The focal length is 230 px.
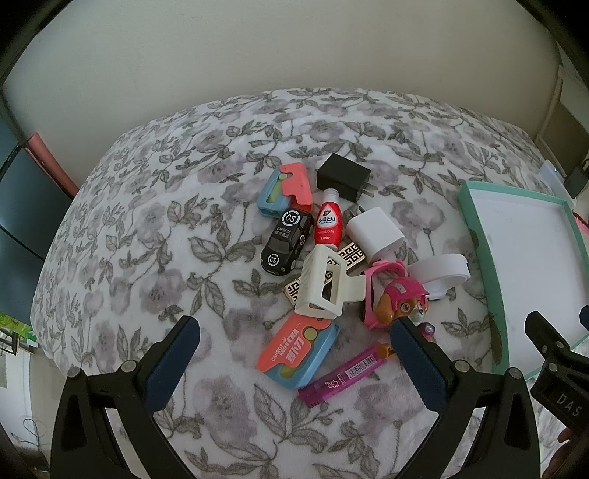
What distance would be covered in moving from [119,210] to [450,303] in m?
0.503

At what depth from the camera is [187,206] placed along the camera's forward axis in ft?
0.907

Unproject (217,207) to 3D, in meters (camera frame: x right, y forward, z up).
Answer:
(-0.096, 0.268, 0.057)

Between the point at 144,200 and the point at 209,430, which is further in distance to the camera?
the point at 144,200

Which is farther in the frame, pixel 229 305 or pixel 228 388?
pixel 229 305

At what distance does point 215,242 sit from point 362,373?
0.198 m

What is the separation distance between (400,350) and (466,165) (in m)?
0.306

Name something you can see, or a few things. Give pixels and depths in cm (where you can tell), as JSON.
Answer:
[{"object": "pup toy", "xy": [403, 304], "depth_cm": 14.3}, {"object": "lighter", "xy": [344, 376], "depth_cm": 15.5}, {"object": "soft floral bed", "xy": [147, 228], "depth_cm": 27.5}, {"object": "hair clip", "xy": [328, 286]}, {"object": "carrot knife", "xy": [298, 354], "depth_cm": 16.1}]

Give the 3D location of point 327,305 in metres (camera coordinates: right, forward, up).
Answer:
(0.023, 0.154, -0.036)

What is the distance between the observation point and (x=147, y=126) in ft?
1.595

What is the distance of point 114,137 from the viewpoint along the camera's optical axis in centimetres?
55.6

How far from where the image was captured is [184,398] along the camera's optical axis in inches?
6.63

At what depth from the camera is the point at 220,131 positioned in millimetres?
359

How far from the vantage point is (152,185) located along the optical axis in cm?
32.4

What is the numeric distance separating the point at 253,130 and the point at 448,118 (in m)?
0.369

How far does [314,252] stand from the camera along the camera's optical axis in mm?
171

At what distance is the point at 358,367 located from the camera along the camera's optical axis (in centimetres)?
15.7

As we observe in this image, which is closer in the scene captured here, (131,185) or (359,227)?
(359,227)
